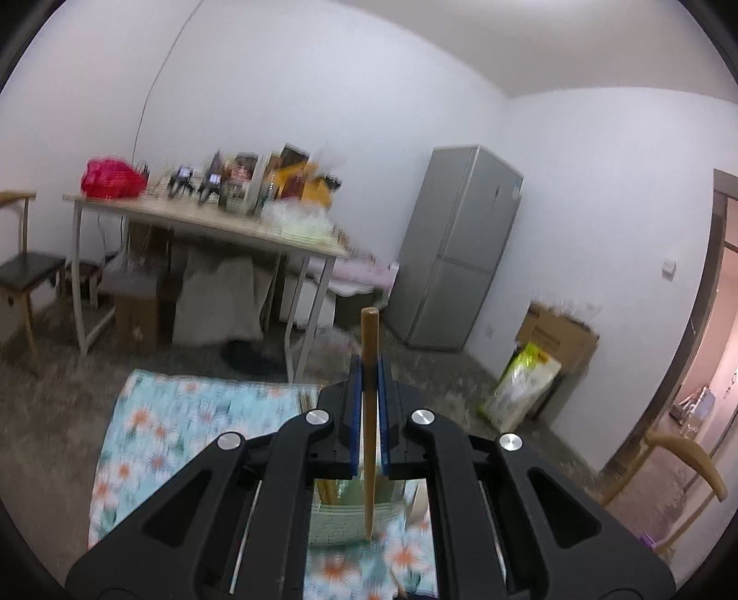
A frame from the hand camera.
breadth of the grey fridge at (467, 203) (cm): 83
